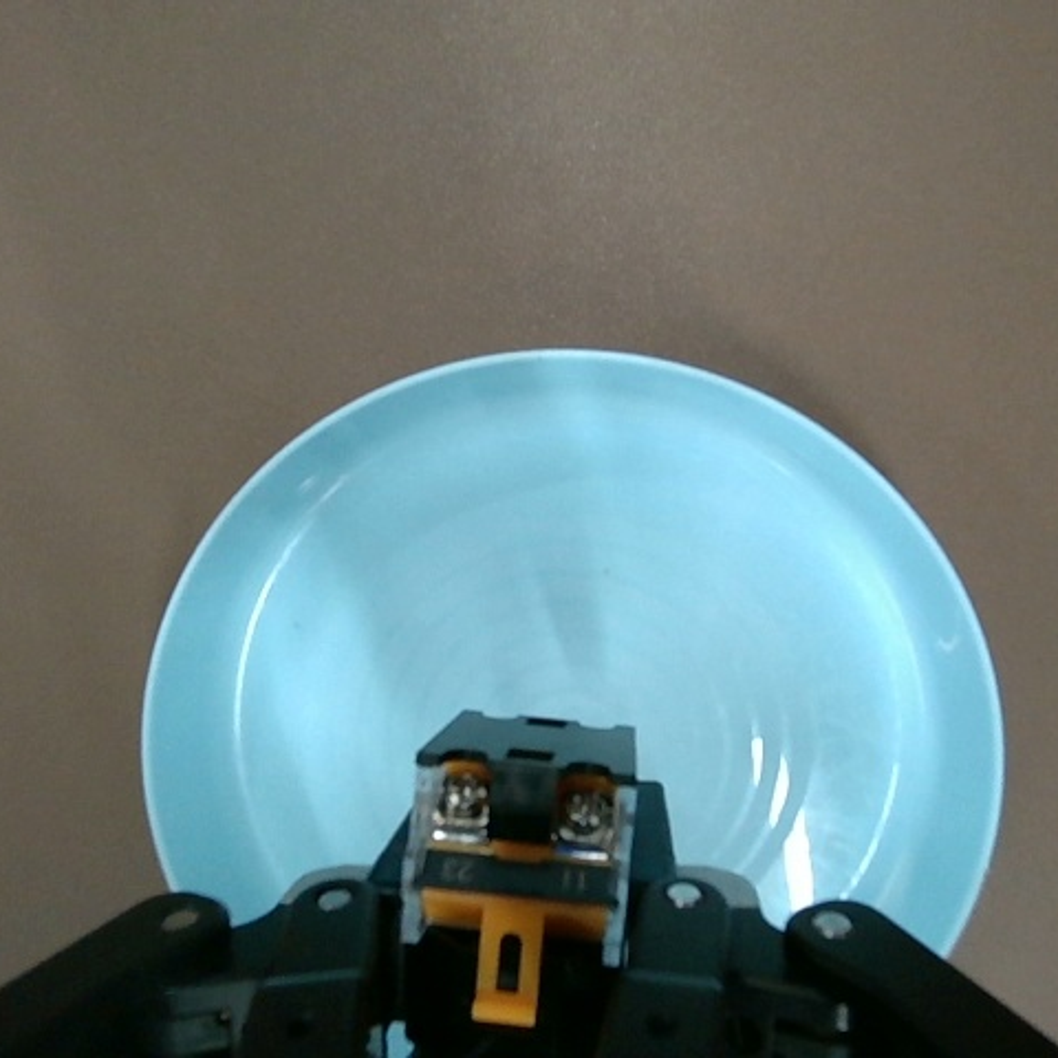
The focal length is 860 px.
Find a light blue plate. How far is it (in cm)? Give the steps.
Pixel: (596, 538)
Edges: (164, 624), (987, 661)
Span in the image = sqrt((987 - 164)^2 + (661 - 624)^2) = 824 px
Physical span ≈ 17.6 cm
Depth = focal length * physical span / span in the image = 860 * 17.6 / 824 = 18.4 cm
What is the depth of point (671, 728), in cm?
19.8
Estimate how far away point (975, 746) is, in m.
0.19
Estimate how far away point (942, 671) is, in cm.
18.7
